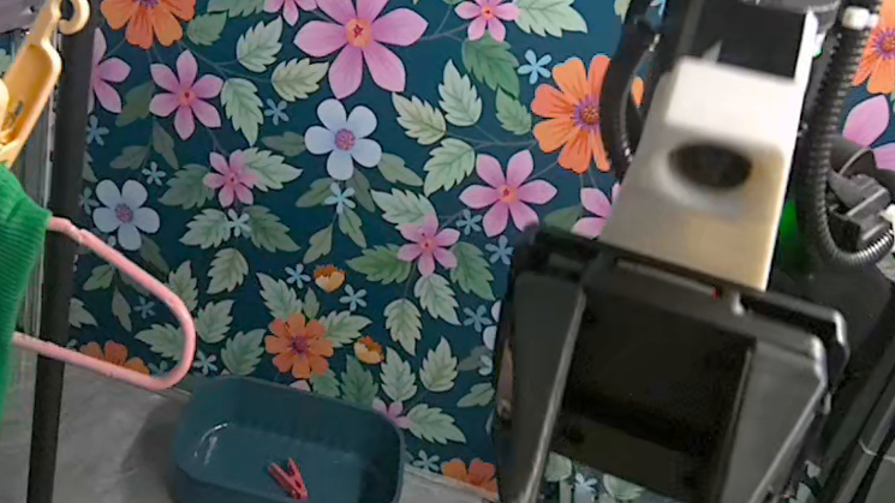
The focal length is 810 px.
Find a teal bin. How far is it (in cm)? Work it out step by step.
Pixel: (250, 425)
Endpoints: (175, 436), (400, 492)
Size in pixels = √((400 - 175)² + (492 - 436)²) = 232 px
Physical size ≈ 26.2 cm
Depth = focal length × physical size / size in pixels = 810 × 26.2 / 232 = 91.5 cm
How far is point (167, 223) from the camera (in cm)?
101.7
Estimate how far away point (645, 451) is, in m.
0.260
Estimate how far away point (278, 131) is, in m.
0.949
